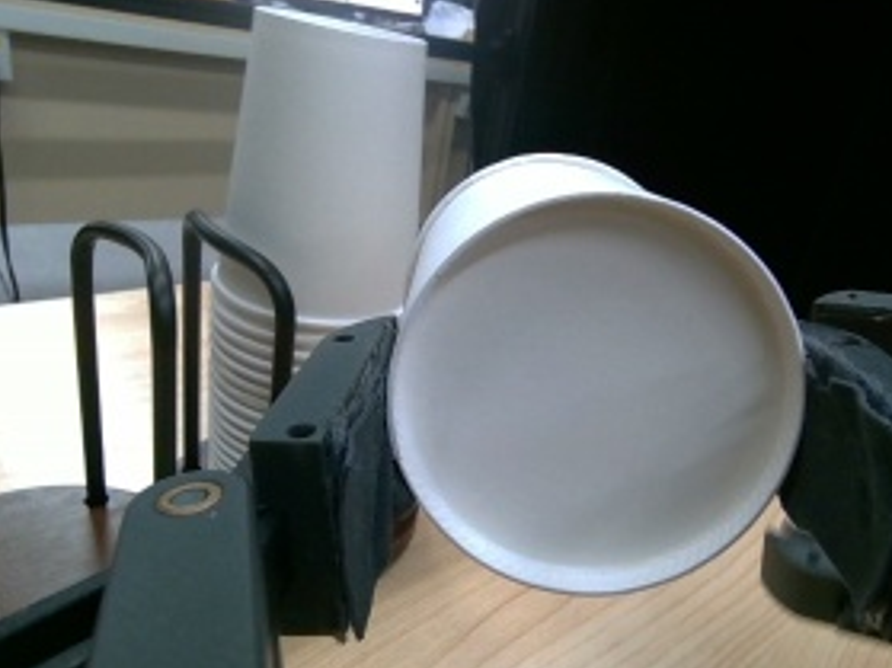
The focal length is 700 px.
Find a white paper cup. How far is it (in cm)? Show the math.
Position in the image: (596, 391)
Opposite edges: (388, 393), (800, 393)
Size in the image = 800 - 388 = 412 px
True size ≈ 5.6 cm
Depth = focal length × true size / size in the image = 700 × 5.6 / 412 = 9.5 cm
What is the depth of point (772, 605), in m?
0.314
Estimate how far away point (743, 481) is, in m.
0.097
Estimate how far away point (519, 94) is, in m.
1.465
